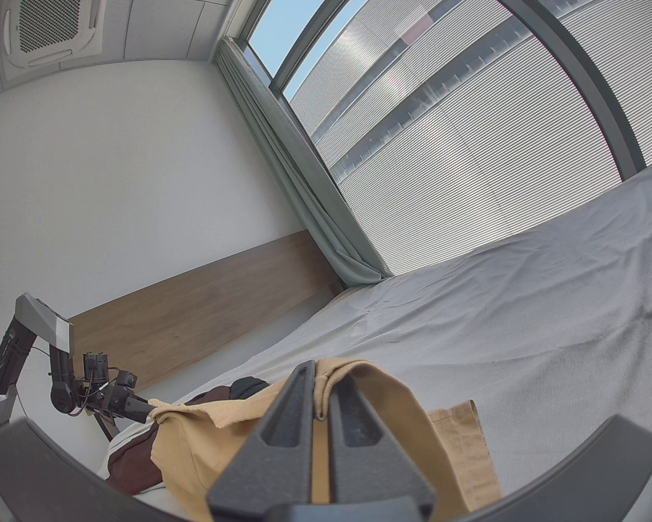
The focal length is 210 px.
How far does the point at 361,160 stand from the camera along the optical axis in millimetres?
1125

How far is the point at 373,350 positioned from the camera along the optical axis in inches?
19.14

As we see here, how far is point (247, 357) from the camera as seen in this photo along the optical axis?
0.935 metres

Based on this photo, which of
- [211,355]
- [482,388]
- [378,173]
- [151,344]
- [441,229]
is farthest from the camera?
[378,173]

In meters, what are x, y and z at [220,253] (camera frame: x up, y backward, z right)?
(0.037, -1.054, -0.551)

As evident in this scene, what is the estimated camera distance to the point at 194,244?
0.984m

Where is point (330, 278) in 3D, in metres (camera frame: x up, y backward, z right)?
(-0.109, -1.366, 0.031)

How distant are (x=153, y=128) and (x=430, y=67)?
1.603 metres

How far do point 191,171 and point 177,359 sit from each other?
101.4cm

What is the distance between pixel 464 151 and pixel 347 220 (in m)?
0.682

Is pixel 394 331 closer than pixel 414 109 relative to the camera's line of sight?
Yes

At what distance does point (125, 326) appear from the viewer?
66.0 cm

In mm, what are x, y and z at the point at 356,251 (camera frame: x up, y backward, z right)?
(52, -1217, 171)

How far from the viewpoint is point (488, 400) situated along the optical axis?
200 millimetres

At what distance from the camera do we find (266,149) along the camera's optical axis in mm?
1323

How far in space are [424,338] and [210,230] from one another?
109.1cm

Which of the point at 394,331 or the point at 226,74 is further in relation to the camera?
the point at 226,74

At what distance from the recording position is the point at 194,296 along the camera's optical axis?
0.879 meters

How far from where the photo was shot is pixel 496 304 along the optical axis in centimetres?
37.8

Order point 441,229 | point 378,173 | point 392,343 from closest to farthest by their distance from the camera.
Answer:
1. point 392,343
2. point 441,229
3. point 378,173

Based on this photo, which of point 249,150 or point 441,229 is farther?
point 249,150

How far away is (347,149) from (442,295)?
3.177 ft

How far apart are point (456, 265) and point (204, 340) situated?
108.9cm
